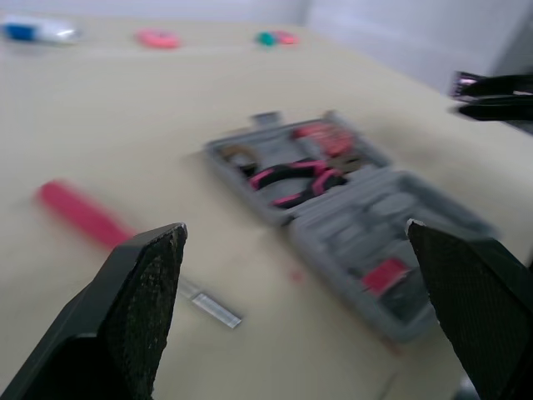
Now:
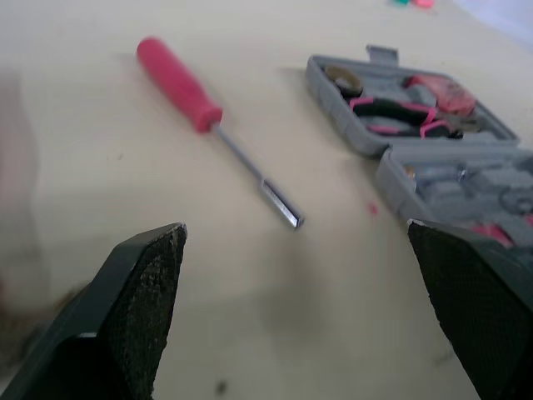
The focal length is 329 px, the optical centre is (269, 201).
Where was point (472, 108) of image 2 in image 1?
[350, 145]
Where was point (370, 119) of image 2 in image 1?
[273, 188]
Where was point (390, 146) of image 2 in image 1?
[295, 212]
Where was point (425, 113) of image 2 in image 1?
[316, 166]
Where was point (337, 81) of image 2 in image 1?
[235, 160]
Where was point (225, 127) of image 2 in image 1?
hidden
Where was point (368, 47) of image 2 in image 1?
[253, 116]
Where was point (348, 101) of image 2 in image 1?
[250, 179]
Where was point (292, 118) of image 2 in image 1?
[206, 212]
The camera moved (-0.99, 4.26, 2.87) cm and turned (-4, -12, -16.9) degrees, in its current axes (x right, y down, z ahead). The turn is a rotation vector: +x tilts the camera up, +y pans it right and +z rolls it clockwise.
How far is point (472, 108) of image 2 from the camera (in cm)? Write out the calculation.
Same point in image 1: (350, 145)
Lens distortion: small
Without the rotation = (350, 145) rotated by (4, 12, 16.9) degrees = (447, 155)
Parallax in y = 155 − 108 = 47 px
Pixels from centre = 155 − 201 = -46 px
Depth = (focal length × move down − pixels from centre × move ahead) ÷ parallax = (329 × 4.26 − (-46) × 2.87) ÷ 47 = (1401.54 − (-132.02)) ÷ 47 = 1533.56 ÷ 47 = 32.6 cm
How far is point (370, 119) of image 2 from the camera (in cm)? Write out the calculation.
Same point in image 1: (273, 188)
Lens distortion: small
Without the rotation = (273, 188) rotated by (4, 12, 16.9) degrees = (350, 177)
Parallax in y = 177 − 119 = 58 px
Pixels from centre = 177 − 201 = -24 px
Depth = (focal length × move down − pixels from centre × move ahead) ÷ parallax = (329 × 4.26 − (-24) × 2.87) ÷ 58 = (1401.54 − (-68.88)) ÷ 58 = 1470.42 ÷ 58 = 25.4 cm
